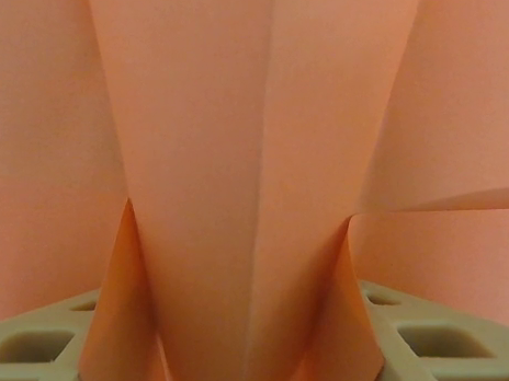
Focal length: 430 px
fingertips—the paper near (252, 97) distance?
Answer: About 4.6 cm.
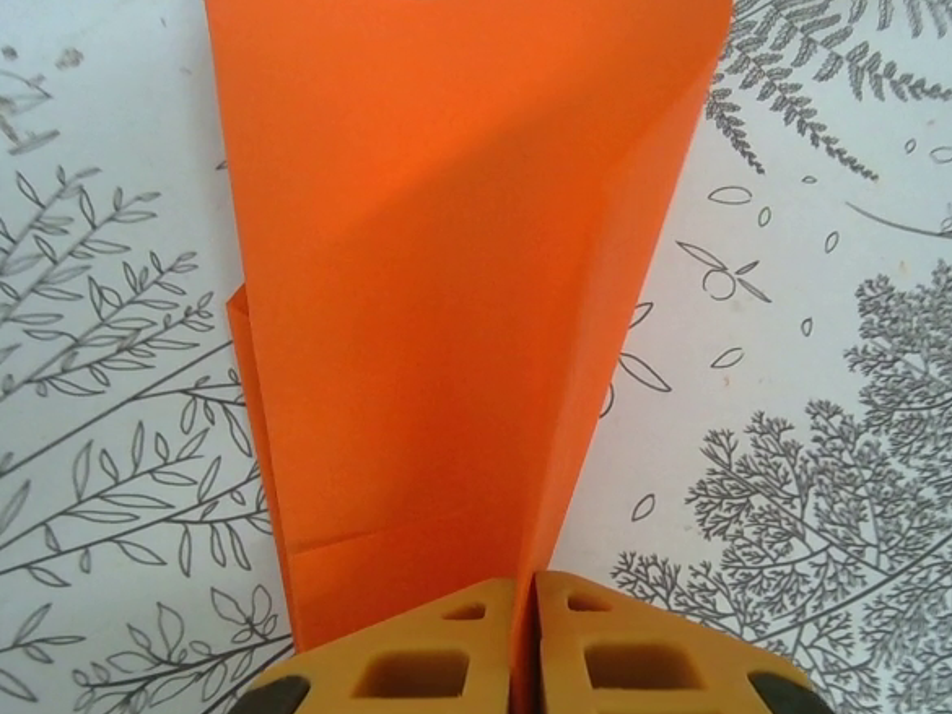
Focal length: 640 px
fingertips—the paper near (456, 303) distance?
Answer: About 4.9 cm.
